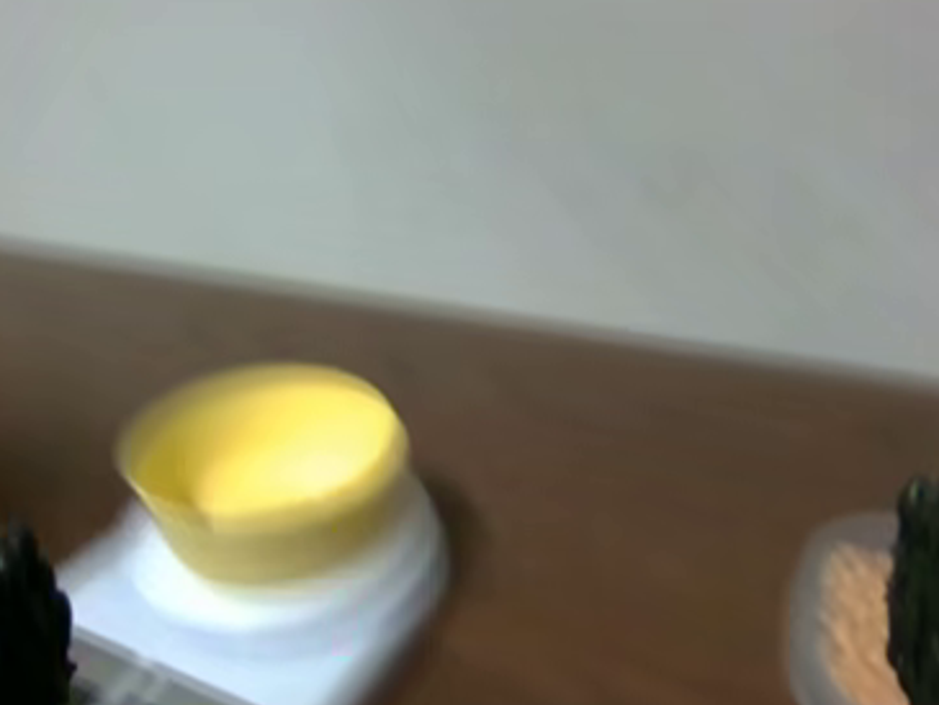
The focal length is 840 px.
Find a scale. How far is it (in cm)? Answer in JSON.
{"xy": [230, 672], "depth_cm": 33.1}
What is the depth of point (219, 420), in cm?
40.9
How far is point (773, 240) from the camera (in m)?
0.587
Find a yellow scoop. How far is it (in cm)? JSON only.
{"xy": [263, 454], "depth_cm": 41.8}
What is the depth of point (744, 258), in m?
0.599
